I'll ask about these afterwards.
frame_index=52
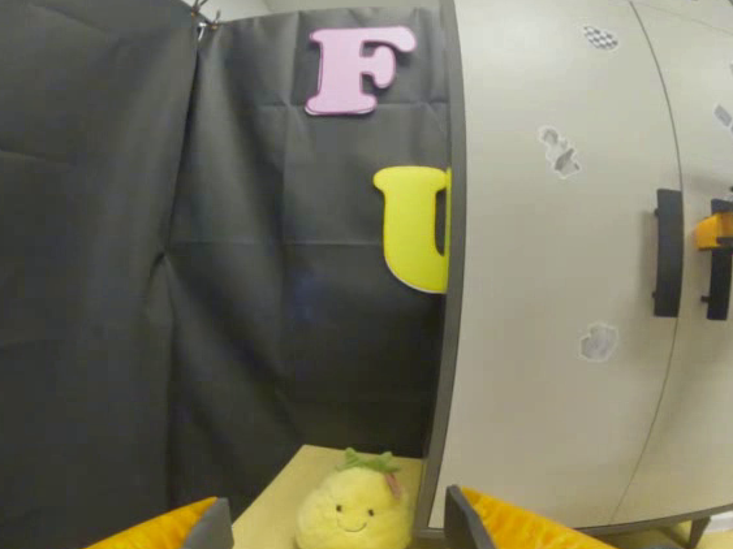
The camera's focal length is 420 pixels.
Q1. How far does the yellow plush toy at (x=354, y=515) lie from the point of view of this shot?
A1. 51.3 cm

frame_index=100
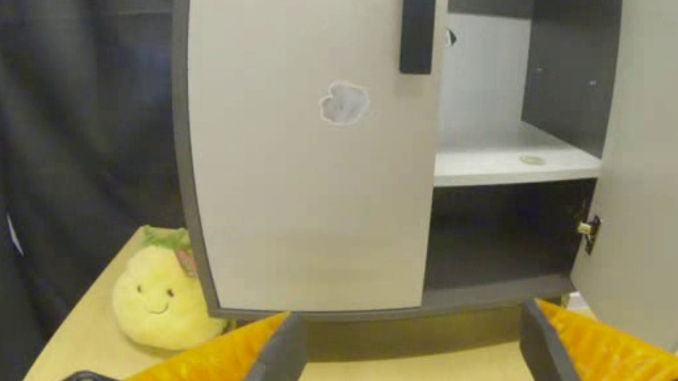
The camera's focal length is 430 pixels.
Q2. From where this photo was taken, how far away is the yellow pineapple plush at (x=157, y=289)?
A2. 58.2 cm

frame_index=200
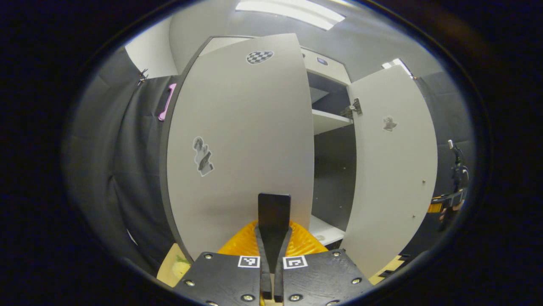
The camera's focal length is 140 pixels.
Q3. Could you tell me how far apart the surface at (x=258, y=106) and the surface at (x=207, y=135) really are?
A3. 7.2 cm

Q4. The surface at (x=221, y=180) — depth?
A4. 14.6 cm

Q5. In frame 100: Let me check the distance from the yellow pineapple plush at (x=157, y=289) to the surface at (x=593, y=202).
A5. 64.0 cm

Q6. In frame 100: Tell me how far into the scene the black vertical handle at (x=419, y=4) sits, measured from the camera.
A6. 34.0 cm

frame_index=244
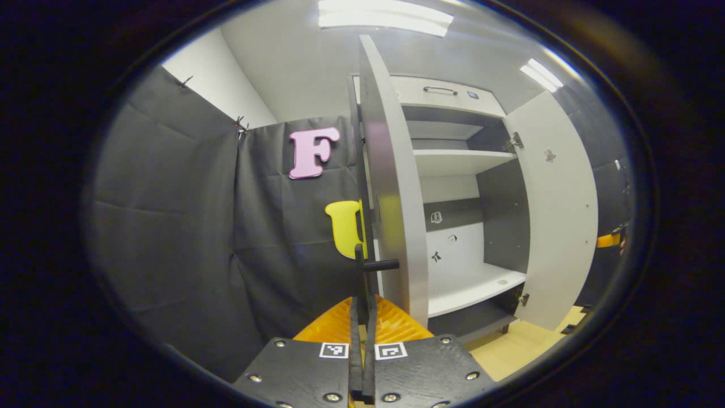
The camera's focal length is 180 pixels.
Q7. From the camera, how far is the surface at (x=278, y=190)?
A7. 69.2 cm

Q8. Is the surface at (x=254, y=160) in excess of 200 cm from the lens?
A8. no

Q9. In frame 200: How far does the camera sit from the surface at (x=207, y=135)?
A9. 14.4 cm

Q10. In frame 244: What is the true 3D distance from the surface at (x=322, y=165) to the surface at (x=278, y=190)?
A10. 21.7 cm

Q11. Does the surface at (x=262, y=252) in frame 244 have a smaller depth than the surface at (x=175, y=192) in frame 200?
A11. no

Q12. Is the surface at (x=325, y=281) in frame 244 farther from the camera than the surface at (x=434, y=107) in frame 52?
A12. no

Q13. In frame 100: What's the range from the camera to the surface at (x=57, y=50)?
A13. 77.0 cm

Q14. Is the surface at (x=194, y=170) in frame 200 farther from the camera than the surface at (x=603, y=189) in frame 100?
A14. no

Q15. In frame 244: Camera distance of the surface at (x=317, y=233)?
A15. 68.3 cm

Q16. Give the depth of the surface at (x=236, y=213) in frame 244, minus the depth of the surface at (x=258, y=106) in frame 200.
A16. 49.4 cm

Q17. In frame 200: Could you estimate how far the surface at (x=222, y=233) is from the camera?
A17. 14.3 cm

